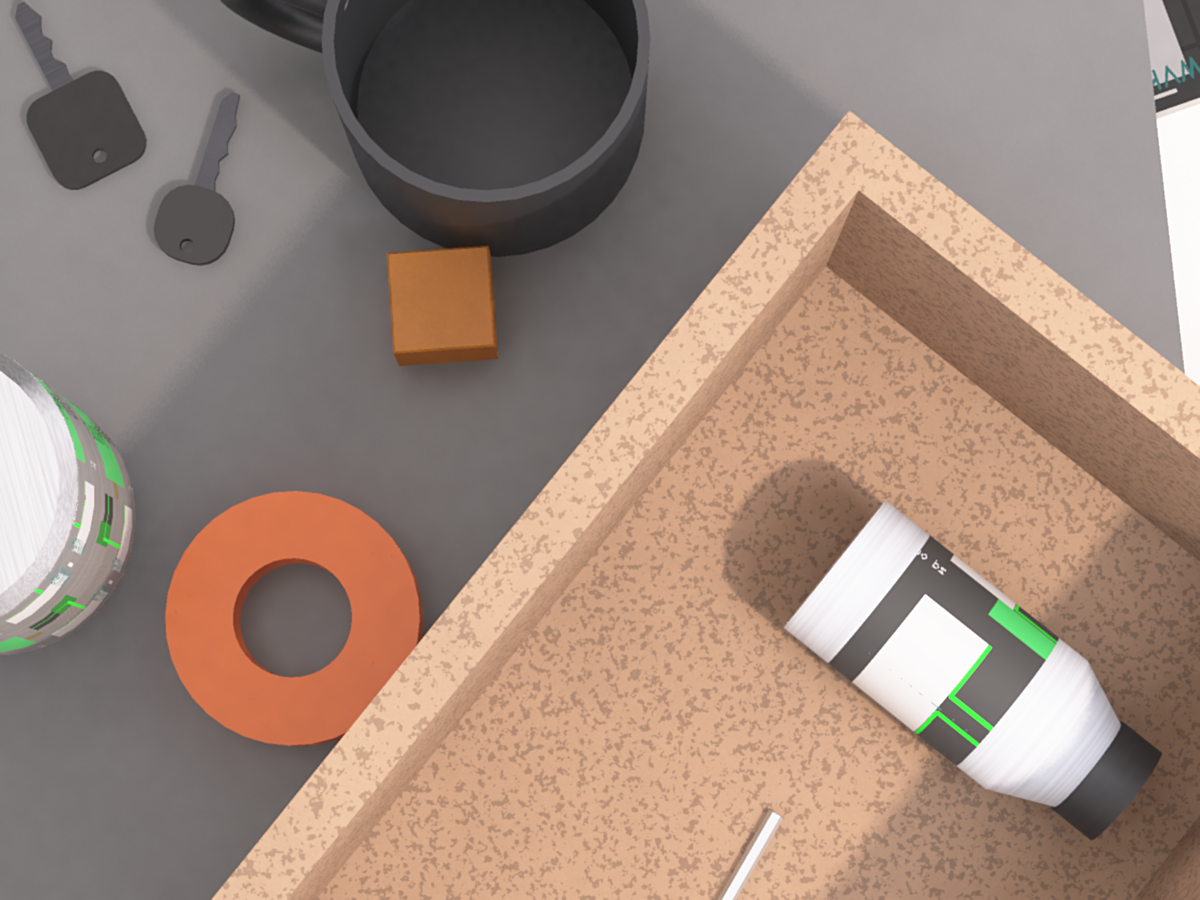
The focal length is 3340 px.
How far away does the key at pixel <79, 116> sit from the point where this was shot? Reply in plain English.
92.6 centimeters from the camera.
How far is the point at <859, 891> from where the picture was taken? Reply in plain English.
It's about 90.4 centimeters away.
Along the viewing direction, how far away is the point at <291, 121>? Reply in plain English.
92.9 centimeters or so.
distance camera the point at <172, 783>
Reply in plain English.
About 91.0 centimeters.
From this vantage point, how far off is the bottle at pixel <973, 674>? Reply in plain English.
It's roughly 86.7 centimeters from the lens.
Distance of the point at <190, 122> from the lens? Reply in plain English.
Close to 92.9 centimeters.
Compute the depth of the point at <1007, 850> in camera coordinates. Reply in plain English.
The depth is 90.5 centimeters.
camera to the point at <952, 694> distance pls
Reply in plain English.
Close to 86.8 centimeters.
